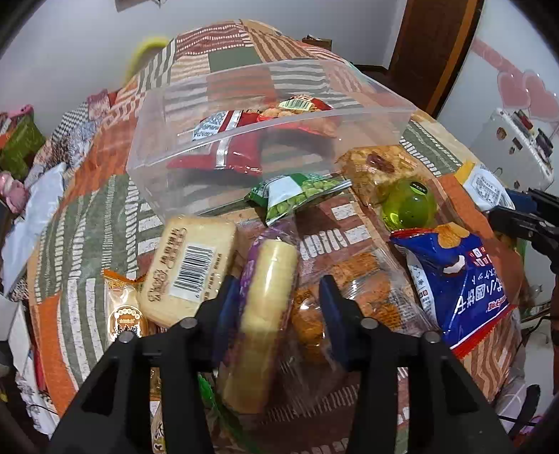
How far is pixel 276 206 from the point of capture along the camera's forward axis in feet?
0.43

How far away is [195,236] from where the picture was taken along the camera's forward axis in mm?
129

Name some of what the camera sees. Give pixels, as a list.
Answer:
- wooden door [433,43]

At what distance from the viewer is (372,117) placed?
0.16 m

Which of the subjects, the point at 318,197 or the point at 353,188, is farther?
the point at 353,188

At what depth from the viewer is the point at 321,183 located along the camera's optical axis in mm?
137

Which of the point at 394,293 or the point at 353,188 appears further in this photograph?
the point at 353,188

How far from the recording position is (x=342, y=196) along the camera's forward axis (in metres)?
0.19

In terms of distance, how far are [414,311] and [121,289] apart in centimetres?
20.3

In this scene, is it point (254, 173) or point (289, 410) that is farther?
point (254, 173)

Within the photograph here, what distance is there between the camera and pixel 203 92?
8.82 inches

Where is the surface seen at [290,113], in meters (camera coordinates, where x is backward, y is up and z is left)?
(-0.211, 0.121, -0.012)

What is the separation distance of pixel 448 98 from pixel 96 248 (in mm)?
1566

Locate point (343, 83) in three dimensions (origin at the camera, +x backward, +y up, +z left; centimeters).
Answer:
(-24.9, 20.0, -8.9)

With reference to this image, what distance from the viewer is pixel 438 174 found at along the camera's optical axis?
0.21m

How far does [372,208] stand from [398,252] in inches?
1.82

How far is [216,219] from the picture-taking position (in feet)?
0.44

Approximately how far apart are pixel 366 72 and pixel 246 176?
2.34m
